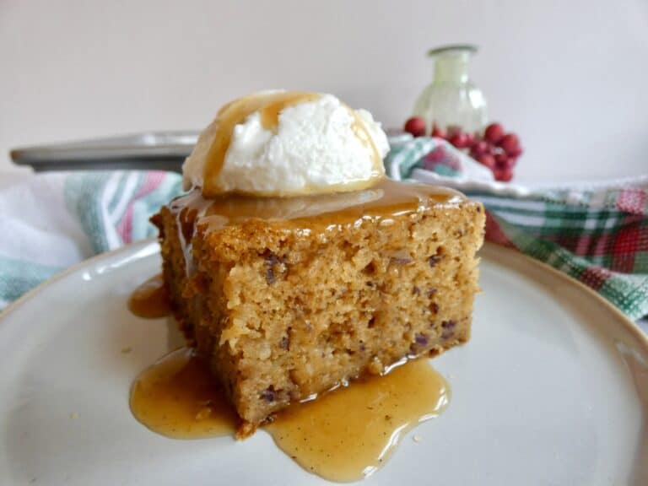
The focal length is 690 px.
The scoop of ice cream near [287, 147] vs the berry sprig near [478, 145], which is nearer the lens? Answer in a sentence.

Of the scoop of ice cream near [287, 147] and the berry sprig near [478, 145], the one in front from the camera's view is the scoop of ice cream.

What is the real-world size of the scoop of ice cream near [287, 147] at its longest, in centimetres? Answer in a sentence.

The real-world length of the scoop of ice cream near [287, 147] comes to approximately 6.1 centimetres.

